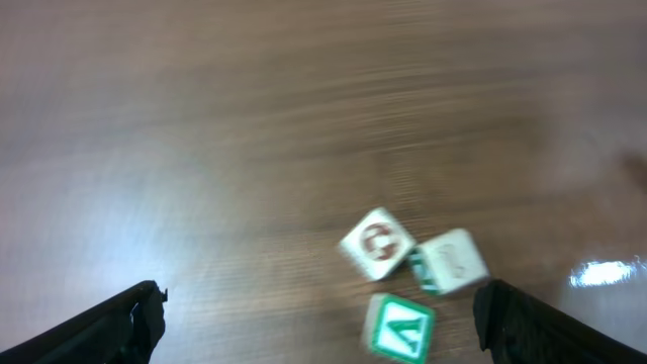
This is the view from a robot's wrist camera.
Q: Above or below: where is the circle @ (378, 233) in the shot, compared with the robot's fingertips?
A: Above
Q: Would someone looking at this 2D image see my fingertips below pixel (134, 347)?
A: No
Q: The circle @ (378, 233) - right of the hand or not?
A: Yes
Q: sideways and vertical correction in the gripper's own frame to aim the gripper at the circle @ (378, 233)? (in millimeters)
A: 32 mm right, 38 mm down
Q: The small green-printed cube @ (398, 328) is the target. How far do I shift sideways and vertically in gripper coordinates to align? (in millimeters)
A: 41 mm right, 76 mm down
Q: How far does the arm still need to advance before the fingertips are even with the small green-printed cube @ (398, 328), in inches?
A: About 2.1 in
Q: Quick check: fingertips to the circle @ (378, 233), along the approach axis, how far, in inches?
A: About 3.5 in
